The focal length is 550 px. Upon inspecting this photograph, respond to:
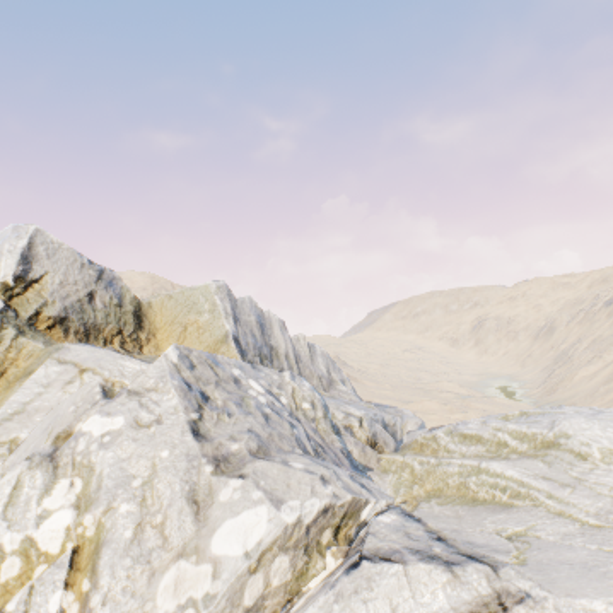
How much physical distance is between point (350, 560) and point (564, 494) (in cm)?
625

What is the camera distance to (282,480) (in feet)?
24.6

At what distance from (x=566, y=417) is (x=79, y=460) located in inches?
430

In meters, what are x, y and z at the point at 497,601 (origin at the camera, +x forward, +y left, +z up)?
(5.32, -1.87, -2.88)

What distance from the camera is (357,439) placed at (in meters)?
16.7

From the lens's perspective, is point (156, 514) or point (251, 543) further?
point (156, 514)

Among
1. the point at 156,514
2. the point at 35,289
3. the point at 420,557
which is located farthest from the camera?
the point at 35,289

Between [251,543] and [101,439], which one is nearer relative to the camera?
[251,543]

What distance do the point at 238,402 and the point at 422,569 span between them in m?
5.41

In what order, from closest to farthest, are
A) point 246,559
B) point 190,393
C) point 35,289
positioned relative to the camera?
point 246,559 → point 190,393 → point 35,289

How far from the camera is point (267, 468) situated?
25.0ft

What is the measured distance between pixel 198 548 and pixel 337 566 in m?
1.98

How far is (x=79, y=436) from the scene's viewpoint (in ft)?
28.6

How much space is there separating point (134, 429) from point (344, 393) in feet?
62.3

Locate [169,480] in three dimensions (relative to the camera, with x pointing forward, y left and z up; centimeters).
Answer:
(757, 183, -236)

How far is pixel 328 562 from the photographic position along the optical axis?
7757mm

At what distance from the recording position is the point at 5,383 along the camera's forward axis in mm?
14788

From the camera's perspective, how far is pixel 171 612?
613cm

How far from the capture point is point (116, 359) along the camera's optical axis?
14.1 meters

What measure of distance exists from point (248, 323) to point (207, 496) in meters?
13.7

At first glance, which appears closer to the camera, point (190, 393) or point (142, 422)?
point (142, 422)

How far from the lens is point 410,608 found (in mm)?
5472

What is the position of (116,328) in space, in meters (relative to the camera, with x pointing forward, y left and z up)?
(18.61, 6.29, -0.75)
